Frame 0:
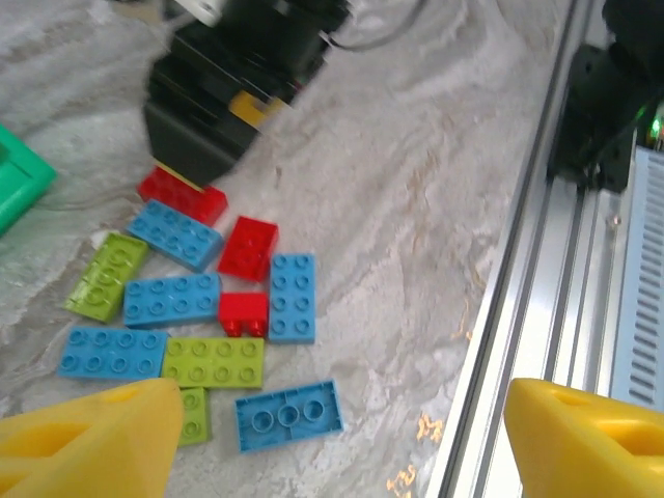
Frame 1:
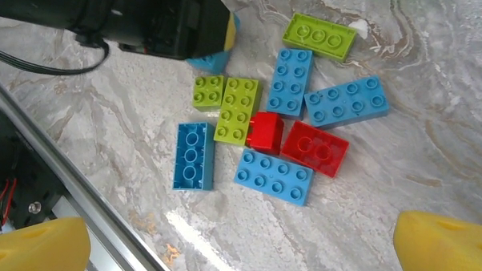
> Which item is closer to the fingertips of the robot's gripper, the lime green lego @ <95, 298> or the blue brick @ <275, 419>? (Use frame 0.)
The blue brick
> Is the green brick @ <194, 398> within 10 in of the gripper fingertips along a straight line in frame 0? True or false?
True
